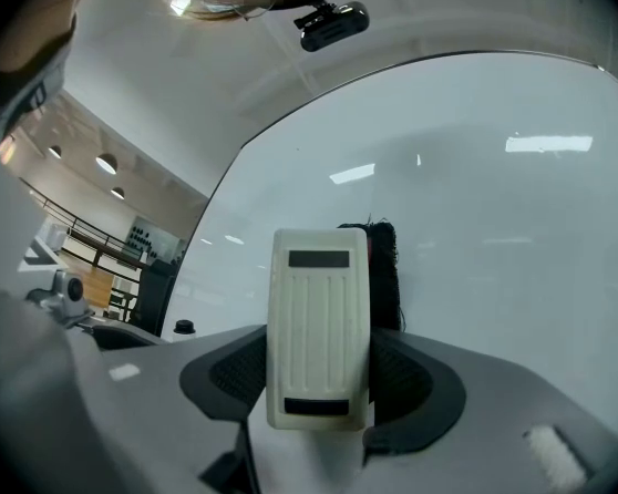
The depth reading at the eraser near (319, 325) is 7.2 cm.
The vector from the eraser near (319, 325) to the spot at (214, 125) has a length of 233.5 cm.
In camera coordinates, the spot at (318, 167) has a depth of 22.1 cm.
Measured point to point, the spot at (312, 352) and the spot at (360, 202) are 13.3 cm apart.
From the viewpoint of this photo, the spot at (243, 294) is 21.0 cm away.
